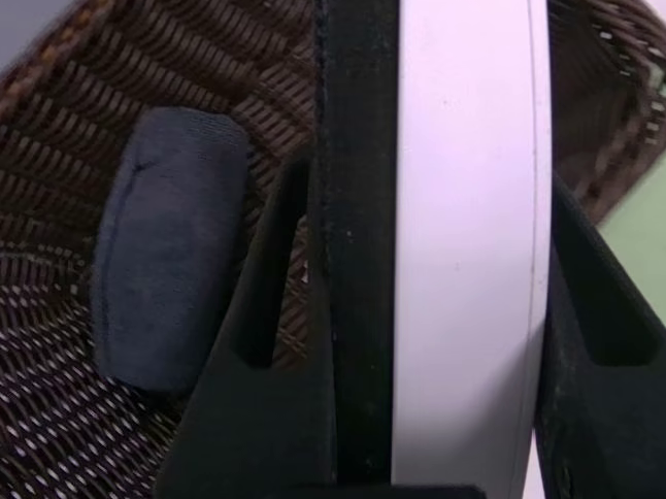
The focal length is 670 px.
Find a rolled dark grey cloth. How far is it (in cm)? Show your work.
Location: (167, 247)
Opposite edges: (137, 390), (201, 112)
Apparent size = √((201 - 137)² + (390 - 112)²) = 285 px
True size ≈ 12.3 cm
Depth = focal length · true size / apparent size = 670 · 12.3 / 285 = 28.9 cm
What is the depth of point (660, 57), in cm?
21.1
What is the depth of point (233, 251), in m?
0.307
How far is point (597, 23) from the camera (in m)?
0.221
